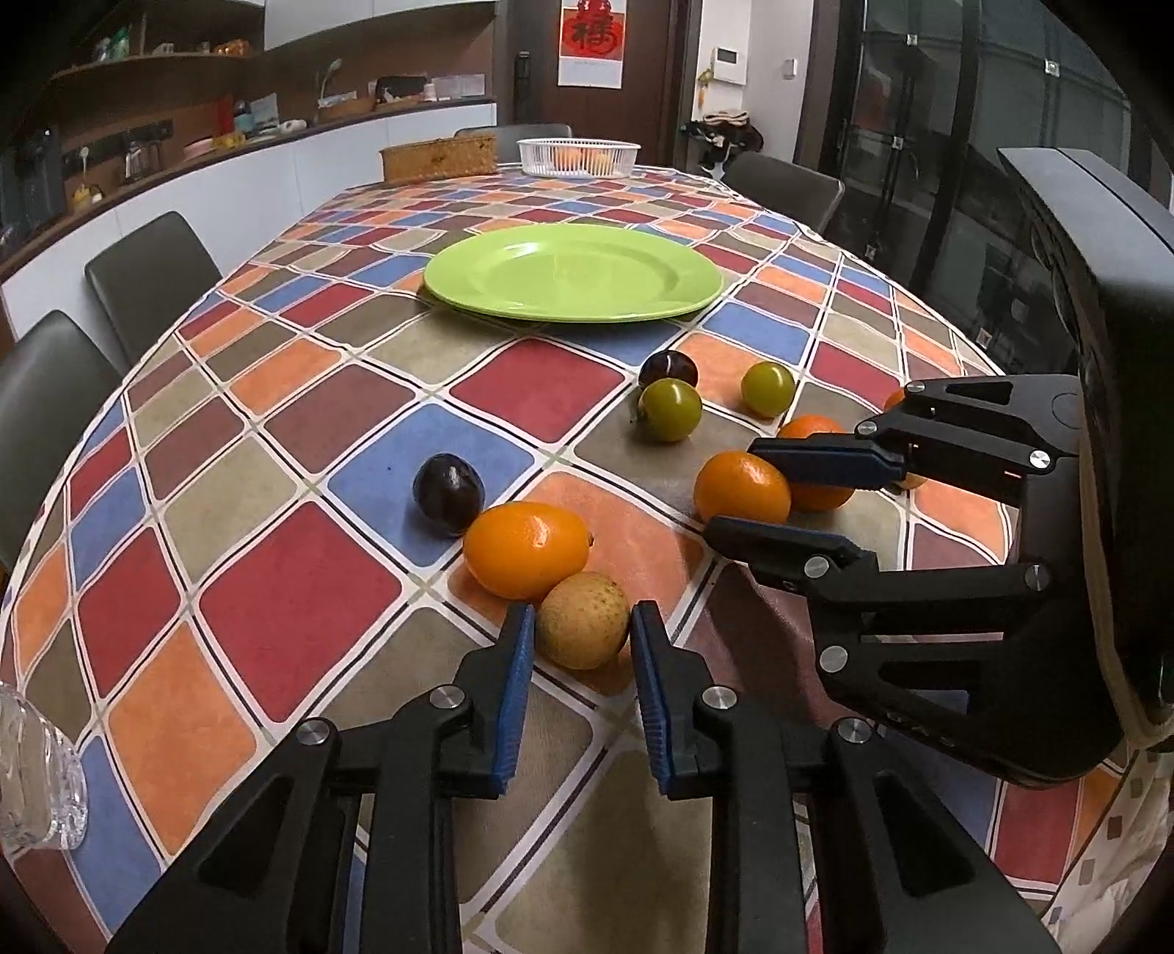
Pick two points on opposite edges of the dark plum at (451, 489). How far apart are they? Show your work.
Physical size ~ 2.4 cm
Endpoints: (423, 517), (473, 468)
Size in pixels = sqrt((473 - 423)**2 + (517 - 468)**2) = 70 px
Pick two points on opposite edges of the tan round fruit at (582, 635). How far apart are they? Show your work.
Physical size ~ 2.9 cm
Endpoints: (582, 571), (582, 672)
Size in pixels = 672 - 571 = 101 px
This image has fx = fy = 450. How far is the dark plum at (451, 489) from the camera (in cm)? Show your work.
Depth = focal length * physical size / size in pixels = 450 * 2.4 / 70 = 15.4 cm
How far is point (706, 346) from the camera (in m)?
0.26
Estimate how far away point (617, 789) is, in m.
0.10
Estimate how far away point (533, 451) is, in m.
0.19
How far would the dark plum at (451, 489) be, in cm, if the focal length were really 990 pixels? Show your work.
Depth = focal length * physical size / size in pixels = 990 * 2.4 / 70 = 33.9 cm
